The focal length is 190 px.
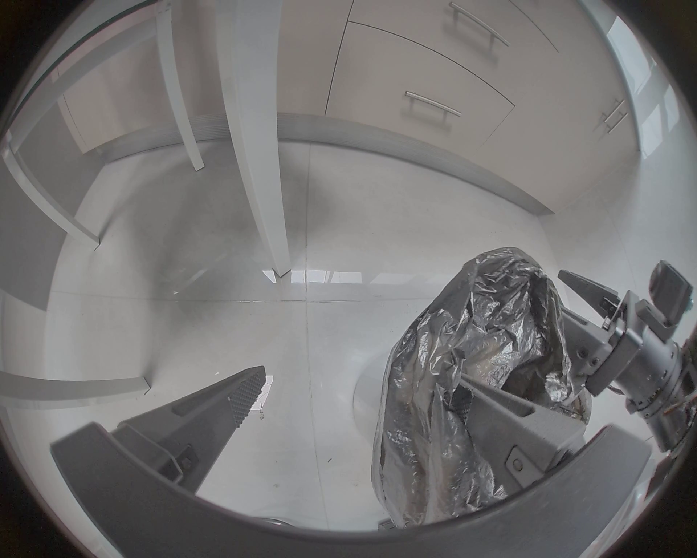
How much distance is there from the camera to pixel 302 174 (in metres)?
0.415

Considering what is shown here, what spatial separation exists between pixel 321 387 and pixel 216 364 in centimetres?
17.1

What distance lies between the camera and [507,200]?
2.307 ft

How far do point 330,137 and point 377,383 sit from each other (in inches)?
24.51

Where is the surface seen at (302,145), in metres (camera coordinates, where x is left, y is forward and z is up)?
(0.132, 0.457, 0.384)

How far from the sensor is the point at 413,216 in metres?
0.456

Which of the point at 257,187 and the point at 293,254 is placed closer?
the point at 257,187

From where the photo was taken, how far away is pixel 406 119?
36.7 cm

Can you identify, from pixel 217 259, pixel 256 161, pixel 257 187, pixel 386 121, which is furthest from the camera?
pixel 386 121

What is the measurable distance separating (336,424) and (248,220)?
40.4cm

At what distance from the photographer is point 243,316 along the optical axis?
277 mm

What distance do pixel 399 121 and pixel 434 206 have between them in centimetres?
25.3

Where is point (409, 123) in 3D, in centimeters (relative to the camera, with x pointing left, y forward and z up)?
(-15.3, 37.8, 39.6)

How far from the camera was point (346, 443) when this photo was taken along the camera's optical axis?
0.812 ft

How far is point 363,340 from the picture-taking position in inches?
12.45

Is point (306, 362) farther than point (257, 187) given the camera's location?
Yes

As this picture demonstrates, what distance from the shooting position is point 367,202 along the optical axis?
0.431 meters

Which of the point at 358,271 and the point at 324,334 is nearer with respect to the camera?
the point at 324,334

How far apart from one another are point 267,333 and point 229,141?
53.7 centimetres

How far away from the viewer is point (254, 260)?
31.3 centimetres

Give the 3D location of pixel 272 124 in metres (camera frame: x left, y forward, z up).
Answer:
(0.049, 0.094, 0.100)

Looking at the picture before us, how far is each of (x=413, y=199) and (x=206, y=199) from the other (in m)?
0.515

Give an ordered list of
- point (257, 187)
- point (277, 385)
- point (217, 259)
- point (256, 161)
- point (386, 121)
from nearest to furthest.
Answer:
point (256, 161)
point (257, 187)
point (277, 385)
point (217, 259)
point (386, 121)
